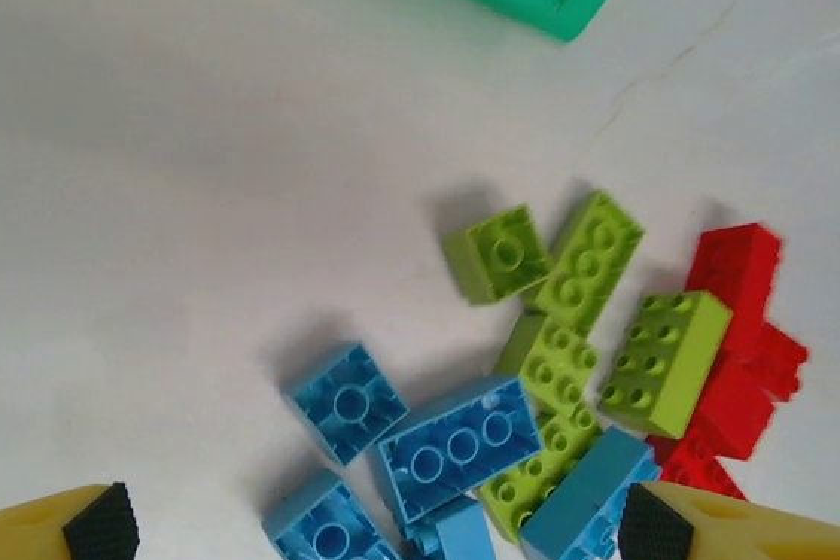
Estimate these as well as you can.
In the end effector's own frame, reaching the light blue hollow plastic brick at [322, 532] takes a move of 1.7 cm to the left, 9.0 cm down and 7.7 cm forward.
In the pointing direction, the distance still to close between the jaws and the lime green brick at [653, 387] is 13.7 cm.
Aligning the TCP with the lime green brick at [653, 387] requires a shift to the right.
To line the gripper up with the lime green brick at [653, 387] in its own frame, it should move 12.0 cm to the right and 7.1 cm down.
